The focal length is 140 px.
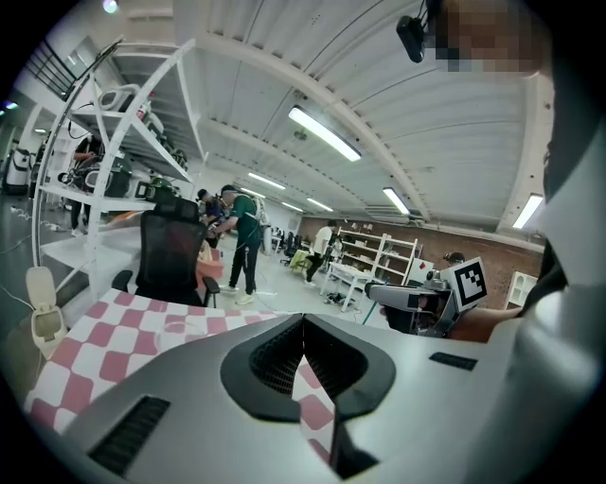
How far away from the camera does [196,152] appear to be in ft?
5.16

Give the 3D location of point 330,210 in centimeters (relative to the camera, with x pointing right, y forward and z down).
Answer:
(107.9, 530.7, -124.8)

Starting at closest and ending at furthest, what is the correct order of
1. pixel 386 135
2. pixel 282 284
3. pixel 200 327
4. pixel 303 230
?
1. pixel 200 327
2. pixel 386 135
3. pixel 282 284
4. pixel 303 230

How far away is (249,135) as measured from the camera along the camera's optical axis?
102.60 inches

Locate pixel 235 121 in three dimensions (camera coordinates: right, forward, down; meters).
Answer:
(-1.342, 2.185, -2.435)

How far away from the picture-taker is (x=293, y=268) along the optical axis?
434.1cm

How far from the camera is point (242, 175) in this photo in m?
4.82

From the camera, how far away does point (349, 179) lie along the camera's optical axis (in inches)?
133.39

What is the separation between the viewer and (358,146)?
207.2 centimetres

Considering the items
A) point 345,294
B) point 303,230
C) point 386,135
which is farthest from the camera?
point 303,230

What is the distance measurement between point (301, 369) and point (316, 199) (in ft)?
16.96

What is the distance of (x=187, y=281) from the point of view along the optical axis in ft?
3.13

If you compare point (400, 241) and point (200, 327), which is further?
point (400, 241)

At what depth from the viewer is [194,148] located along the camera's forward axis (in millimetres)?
1453

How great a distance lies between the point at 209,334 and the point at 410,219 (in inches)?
186.73

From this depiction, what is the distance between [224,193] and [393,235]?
460.7cm

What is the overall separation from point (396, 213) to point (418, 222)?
734mm

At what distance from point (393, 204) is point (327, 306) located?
346.7 centimetres

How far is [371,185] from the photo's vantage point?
3.26m

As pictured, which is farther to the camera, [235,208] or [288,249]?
[288,249]

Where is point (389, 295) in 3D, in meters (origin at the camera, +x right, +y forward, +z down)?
(0.135, 0.195, 0.082)

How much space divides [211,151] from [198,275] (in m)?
4.43
